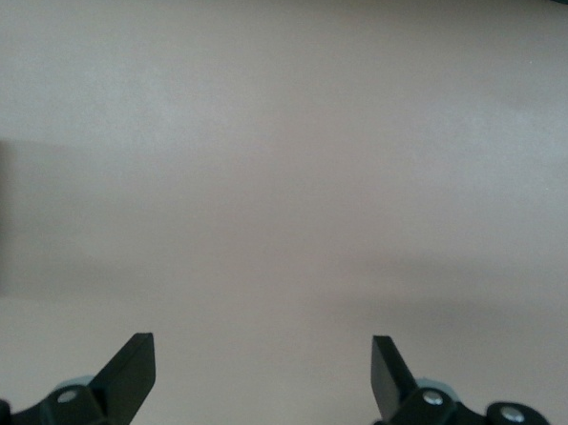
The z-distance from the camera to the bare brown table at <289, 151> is 22.1 inches.
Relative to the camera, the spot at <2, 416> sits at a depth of 3.9 inches.
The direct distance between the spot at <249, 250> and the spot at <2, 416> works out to 18.9 inches.
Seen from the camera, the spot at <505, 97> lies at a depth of 21.4 inches.
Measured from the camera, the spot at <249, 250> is 22.8 inches away.
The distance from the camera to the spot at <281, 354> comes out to 23.5 inches.
